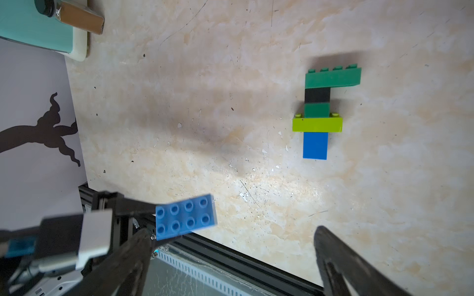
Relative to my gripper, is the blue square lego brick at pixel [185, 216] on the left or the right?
left
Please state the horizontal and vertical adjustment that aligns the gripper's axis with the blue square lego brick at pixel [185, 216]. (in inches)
2.0 inches to the left; 2.4 inches down
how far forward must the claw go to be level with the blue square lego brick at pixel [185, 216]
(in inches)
2.6 inches
